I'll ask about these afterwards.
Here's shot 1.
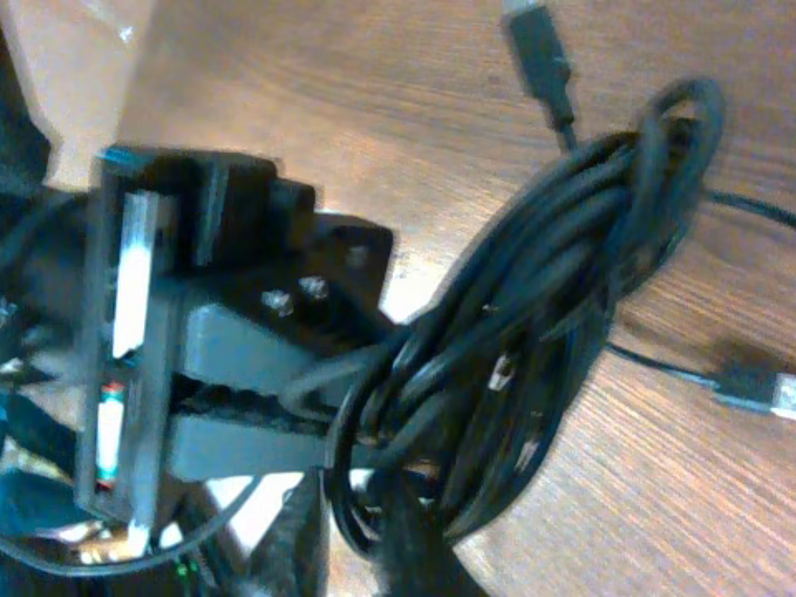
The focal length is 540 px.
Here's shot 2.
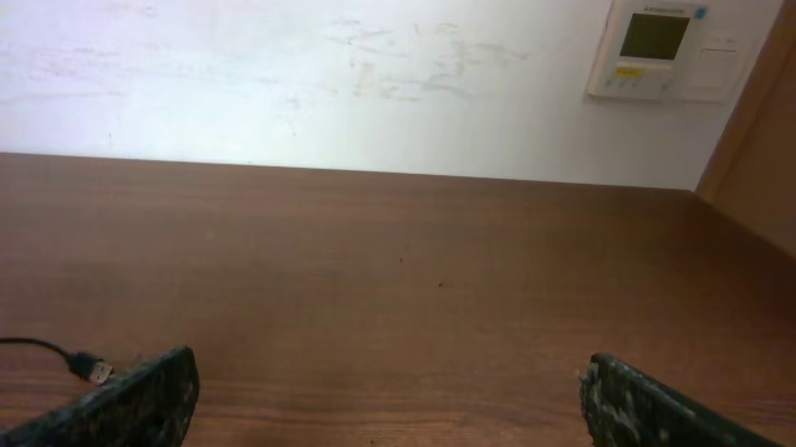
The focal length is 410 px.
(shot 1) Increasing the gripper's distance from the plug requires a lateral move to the left.
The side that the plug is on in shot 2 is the left.
